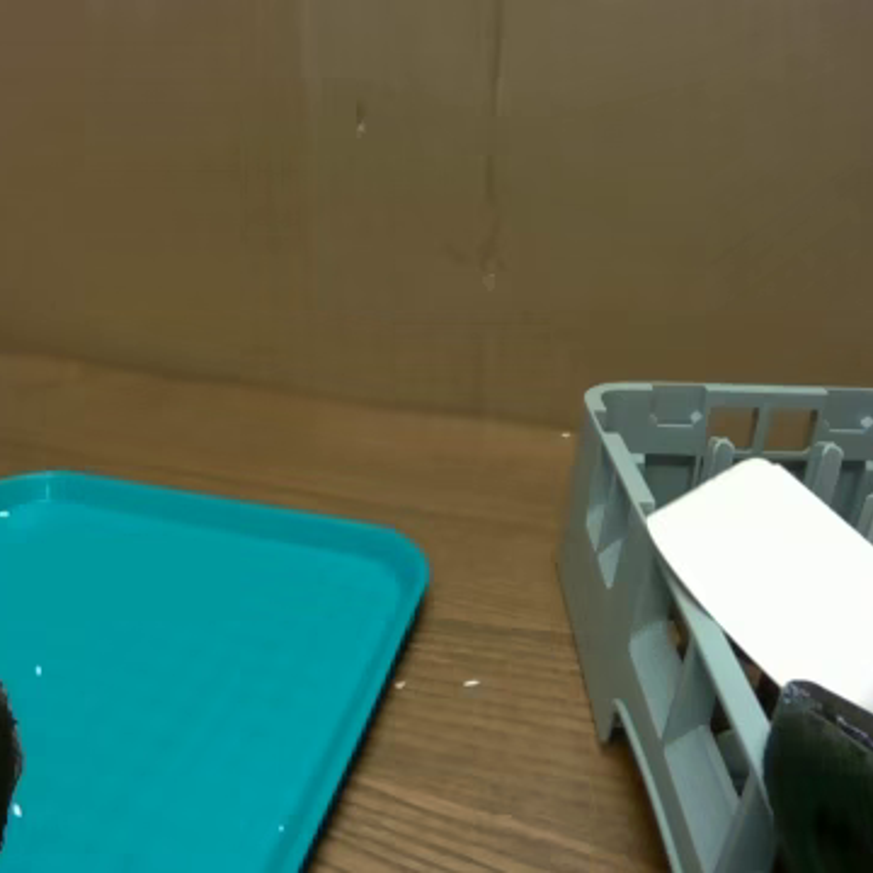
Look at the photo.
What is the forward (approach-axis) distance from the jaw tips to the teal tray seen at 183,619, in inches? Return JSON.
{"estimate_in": 10.3}
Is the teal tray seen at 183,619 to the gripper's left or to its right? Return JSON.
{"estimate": "left"}
